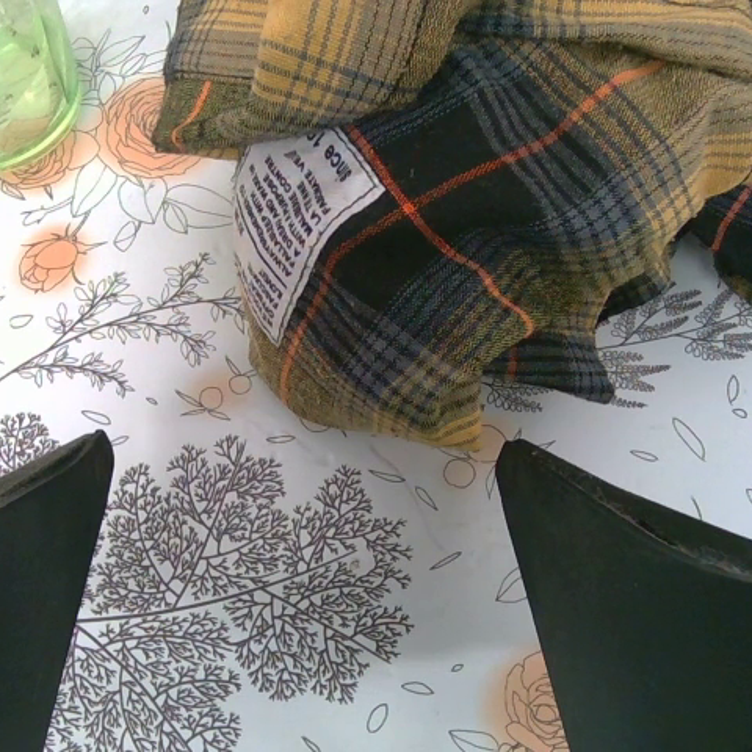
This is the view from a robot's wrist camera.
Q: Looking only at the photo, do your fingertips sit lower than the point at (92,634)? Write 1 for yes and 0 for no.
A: 0
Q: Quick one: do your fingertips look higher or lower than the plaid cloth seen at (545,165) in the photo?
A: lower
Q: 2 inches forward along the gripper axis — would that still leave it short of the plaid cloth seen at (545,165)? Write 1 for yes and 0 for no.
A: 0
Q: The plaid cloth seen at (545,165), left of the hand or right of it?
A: right
